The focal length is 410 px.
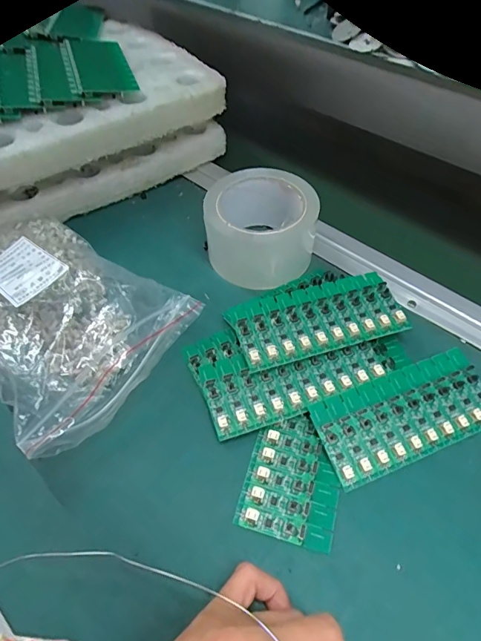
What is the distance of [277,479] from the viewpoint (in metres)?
0.285

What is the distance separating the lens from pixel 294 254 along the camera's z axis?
389 mm

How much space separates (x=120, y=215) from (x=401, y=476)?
39.4cm

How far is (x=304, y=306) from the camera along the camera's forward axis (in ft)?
1.143

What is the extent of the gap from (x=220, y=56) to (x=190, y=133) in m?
0.197

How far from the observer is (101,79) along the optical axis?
0.458 metres

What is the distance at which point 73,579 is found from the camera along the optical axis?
0.795 ft

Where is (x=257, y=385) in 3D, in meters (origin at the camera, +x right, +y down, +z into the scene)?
(0.013, 0.050, 0.319)

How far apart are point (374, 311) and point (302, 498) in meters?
0.162

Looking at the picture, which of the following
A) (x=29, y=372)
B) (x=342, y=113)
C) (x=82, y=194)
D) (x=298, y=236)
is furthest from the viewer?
(x=342, y=113)

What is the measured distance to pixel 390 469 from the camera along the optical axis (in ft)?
0.951

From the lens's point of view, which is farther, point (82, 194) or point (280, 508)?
point (82, 194)

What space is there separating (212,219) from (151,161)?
0.164 m

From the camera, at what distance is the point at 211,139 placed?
51.6 centimetres

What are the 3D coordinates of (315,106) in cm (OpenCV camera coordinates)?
(10.5, -30.2, 58.5)

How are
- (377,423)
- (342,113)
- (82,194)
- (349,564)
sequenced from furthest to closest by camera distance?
(342,113) → (82,194) → (377,423) → (349,564)

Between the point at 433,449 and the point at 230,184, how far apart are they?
0.282m

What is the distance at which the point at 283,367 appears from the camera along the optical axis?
32.4cm

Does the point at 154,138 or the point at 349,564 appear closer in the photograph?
the point at 349,564

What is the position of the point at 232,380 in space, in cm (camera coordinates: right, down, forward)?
(-0.6, 4.7, 31.9)

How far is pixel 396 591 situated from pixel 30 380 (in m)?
0.301

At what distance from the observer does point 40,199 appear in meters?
0.453

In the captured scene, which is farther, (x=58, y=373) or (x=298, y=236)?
(x=298, y=236)
